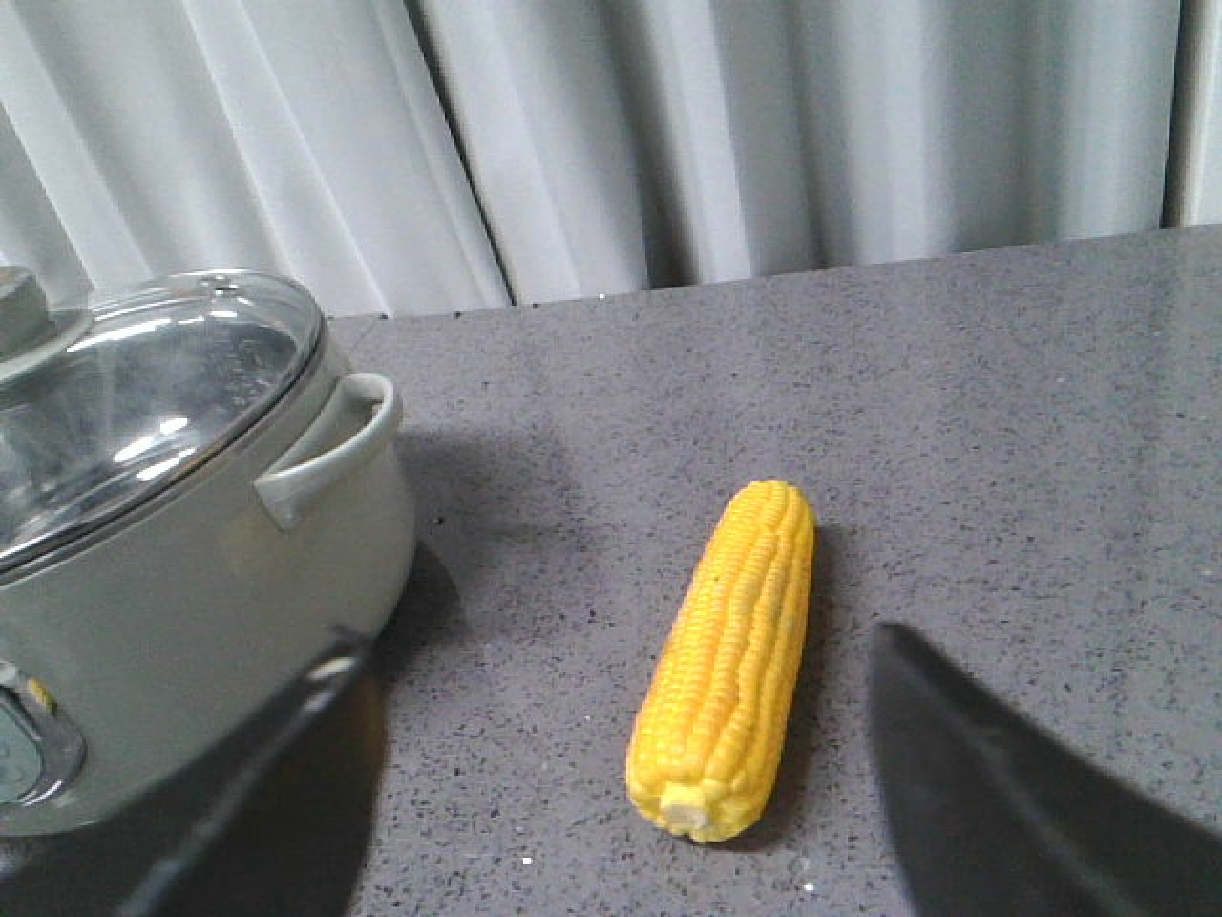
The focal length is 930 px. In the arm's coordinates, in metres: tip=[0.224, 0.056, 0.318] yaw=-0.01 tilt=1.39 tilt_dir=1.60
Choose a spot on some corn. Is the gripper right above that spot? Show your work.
Corn: at (707, 744)
Spot straight below the gripper: below the image
Gap right in the image ≈ -0.006 m
Gap up in the image ≈ 0.118 m
Image right, in the arm's axes = (cos(yaw), sin(yaw)) = (cos(-0.01), sin(-0.01)) = (1.000, -0.010)
Image up, in the arm's axes = (-sin(yaw), cos(yaw)) = (0.010, 1.000)
Move = gap right * image right + gap up * image up = -0.006 * (1.000, -0.010) + 0.118 * (0.010, 1.000) = (-0.005, 0.118) m
New position = tip + move = (0.224, 0.056) + (-0.005, 0.118) = (0.219, 0.174) m
Length of the move = sqrt((-0.005)^2 + 0.118^2) = 0.118 m
Lined up (within 0.02 m)? 0.118 >= 0.02, so no
